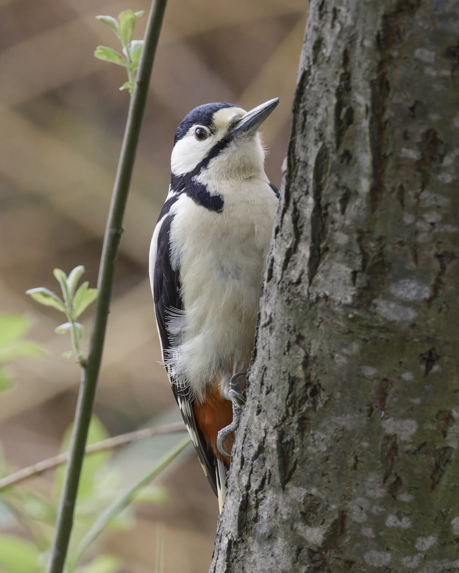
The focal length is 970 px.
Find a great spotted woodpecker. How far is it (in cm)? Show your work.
Pixel: (213, 270)
Edge pixels: (218, 502), (221, 103)
Size in the image = √((221 − 218)² + (502 − 103)²) = 399 px
Real size ≈ 22.5 cm
Depth = focal length × real size / size in the image = 970 × 22.5 / 399 = 54.7 cm
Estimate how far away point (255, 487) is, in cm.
39.2
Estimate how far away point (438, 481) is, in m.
0.36
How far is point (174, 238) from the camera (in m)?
0.54
